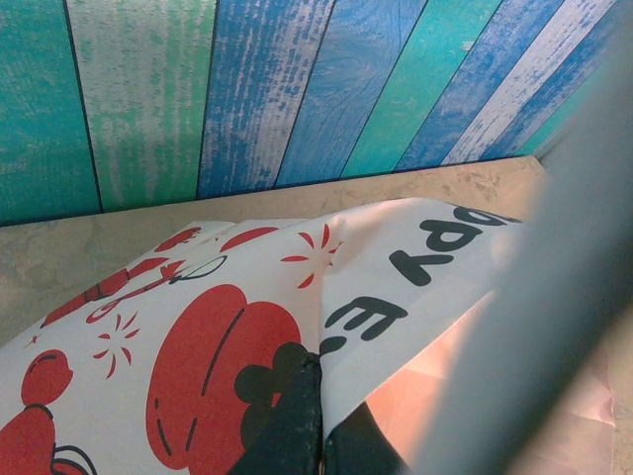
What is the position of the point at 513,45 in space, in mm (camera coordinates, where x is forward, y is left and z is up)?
(447, -229, 225)

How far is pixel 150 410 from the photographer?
136mm

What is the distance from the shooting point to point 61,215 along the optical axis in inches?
14.41

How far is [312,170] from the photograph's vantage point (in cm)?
48.2

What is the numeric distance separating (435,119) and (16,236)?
1.554 feet

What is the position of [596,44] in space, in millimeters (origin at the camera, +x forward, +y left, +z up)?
(517, -377, 262)

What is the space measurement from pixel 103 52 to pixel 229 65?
9.3 cm

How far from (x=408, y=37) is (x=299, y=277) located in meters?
0.332

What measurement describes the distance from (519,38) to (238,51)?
1.098ft

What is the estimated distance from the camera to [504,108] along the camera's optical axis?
1.815 feet

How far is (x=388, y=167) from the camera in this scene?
1.805ft

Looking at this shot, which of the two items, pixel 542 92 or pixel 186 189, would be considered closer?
pixel 186 189

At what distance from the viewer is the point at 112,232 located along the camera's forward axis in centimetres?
35.6

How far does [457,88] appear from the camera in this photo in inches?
18.52

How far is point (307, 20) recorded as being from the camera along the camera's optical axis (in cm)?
31.4

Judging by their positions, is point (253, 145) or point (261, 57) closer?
point (261, 57)

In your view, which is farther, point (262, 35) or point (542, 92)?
point (542, 92)

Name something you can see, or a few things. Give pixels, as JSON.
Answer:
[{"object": "paper bag", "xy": [248, 328]}]
